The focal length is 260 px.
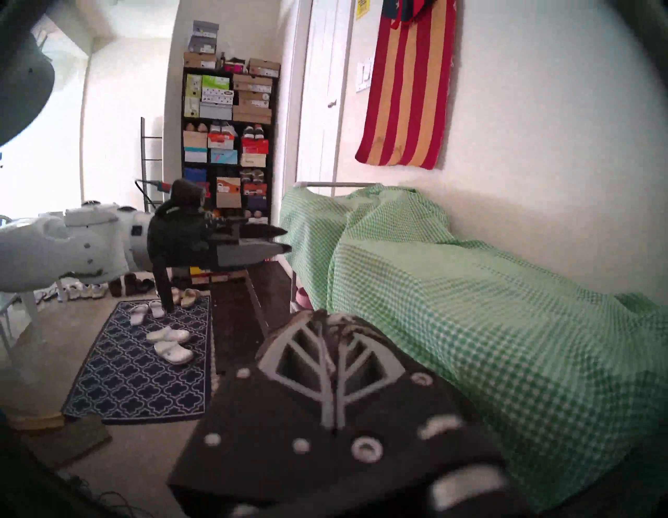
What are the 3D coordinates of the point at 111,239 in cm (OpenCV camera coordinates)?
(-26.8, -1.7, 27.6)

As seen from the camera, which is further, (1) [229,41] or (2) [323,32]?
(1) [229,41]

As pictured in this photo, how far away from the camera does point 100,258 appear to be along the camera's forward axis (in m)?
0.269

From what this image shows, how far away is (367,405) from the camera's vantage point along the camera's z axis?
65mm

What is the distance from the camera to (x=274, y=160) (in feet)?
6.874

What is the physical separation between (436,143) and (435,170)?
0.214ft

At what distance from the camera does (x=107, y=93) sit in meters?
3.176

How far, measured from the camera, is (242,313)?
1634 mm

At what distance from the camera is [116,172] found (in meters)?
3.620

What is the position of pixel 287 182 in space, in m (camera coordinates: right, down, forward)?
(-0.324, -0.539, 1.893)

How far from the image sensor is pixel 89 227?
0.853ft

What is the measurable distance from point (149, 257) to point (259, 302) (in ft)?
4.006

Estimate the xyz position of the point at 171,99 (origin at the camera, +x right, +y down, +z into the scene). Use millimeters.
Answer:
(-1239, -1198, 1751)

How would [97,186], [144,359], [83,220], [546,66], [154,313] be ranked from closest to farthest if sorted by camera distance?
[83,220], [546,66], [144,359], [154,313], [97,186]

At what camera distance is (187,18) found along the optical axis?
1.582 meters

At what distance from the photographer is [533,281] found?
1.008 feet

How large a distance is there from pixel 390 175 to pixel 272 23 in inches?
85.23

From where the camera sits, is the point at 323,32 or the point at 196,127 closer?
the point at 323,32

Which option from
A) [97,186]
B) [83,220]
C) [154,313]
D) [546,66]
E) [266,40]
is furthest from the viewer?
[97,186]

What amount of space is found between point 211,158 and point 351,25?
4.706ft

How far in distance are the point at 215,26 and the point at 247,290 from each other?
2010 mm

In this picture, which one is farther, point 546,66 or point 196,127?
point 196,127

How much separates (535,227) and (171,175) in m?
2.311
